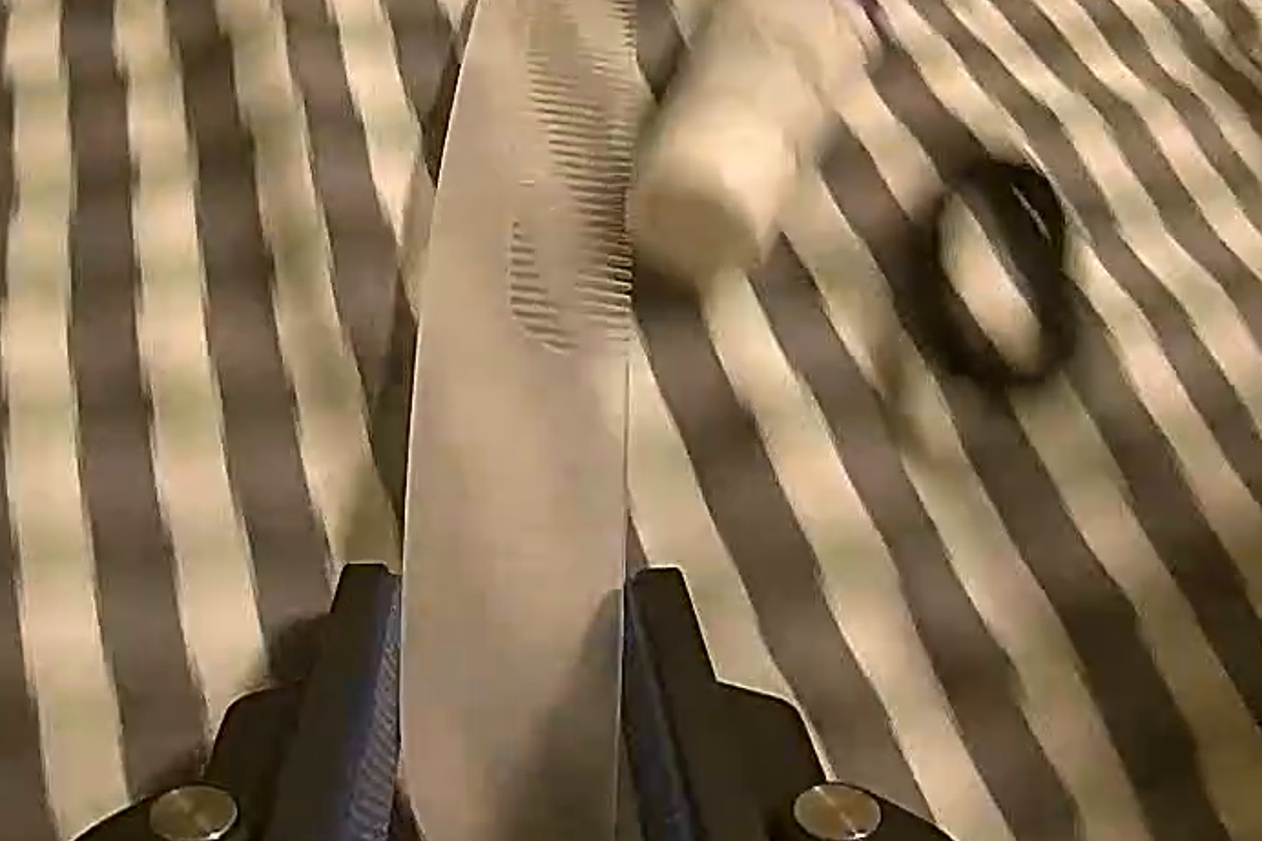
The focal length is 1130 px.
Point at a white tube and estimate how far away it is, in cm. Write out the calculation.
Pixel: (797, 22)
Endpoints: (695, 40), (835, 110)
Span in pixels = √((835 - 695)² + (110 - 40)²) = 157 px
True span ≈ 2.4 cm
Depth = focal length · true span / span in pixels = 1130 · 2.4 / 157 = 17.3 cm
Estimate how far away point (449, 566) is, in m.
0.120
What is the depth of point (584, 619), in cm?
11.8
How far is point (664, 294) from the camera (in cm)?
15.1
